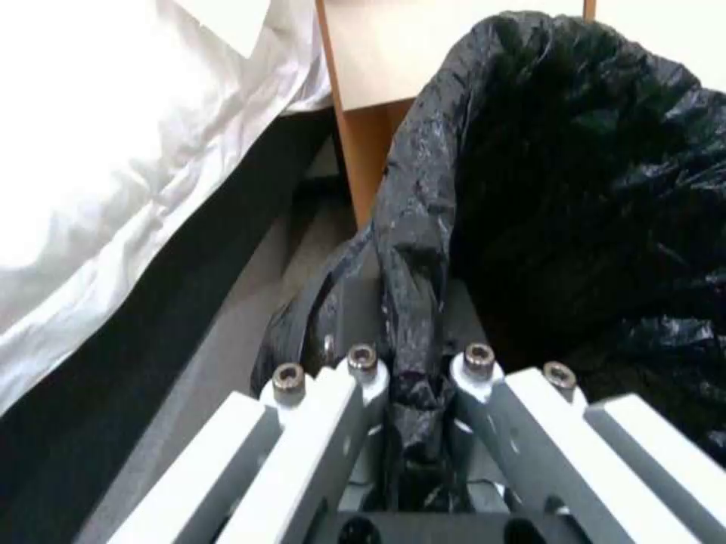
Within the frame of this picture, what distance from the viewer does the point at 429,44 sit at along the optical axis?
0.560 m

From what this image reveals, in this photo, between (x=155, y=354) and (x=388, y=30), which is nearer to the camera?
(x=155, y=354)

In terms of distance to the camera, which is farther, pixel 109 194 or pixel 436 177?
pixel 109 194

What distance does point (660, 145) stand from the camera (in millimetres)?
169

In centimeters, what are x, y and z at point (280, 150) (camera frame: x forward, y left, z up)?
(62.3, 13.5, 15.4)

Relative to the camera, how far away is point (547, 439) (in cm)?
7.0

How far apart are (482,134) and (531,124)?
27mm

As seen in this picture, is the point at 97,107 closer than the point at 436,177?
No

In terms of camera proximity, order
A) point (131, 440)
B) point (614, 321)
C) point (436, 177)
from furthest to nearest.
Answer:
point (131, 440) > point (614, 321) > point (436, 177)

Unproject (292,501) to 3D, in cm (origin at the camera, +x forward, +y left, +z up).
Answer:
(6.2, 1.2, -2.9)

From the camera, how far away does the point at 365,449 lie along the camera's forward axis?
9.3 centimetres

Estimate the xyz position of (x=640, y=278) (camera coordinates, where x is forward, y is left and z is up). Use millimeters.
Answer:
(190, -146, -3)

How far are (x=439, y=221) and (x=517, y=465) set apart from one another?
52 mm

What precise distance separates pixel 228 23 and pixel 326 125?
0.521 m

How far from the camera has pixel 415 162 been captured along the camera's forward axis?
4.56 inches

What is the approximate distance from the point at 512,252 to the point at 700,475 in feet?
0.476

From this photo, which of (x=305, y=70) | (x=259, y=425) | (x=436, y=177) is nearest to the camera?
(x=259, y=425)

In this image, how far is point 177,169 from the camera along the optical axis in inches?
13.96

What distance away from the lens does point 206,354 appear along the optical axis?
1.502 ft

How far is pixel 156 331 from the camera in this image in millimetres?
379

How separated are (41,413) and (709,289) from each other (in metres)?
0.426

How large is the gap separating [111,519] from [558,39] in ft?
1.376

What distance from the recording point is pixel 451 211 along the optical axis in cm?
11.0
